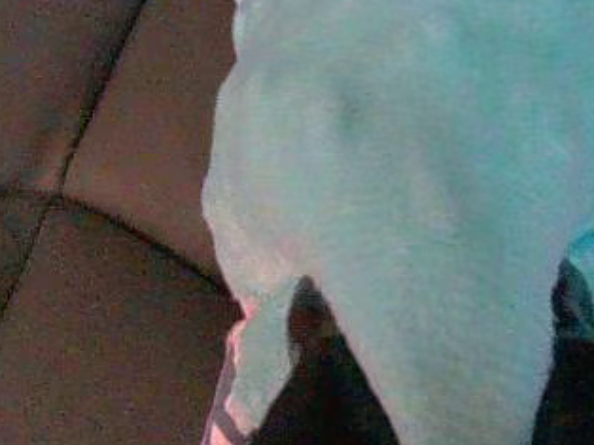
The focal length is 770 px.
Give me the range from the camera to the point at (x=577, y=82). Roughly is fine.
10 cm
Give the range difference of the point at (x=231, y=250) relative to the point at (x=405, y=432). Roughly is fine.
6 cm
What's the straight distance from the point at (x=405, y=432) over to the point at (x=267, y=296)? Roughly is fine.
5 cm
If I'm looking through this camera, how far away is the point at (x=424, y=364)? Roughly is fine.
6 cm
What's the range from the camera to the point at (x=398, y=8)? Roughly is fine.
10 cm
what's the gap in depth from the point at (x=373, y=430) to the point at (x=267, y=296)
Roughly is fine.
4 cm
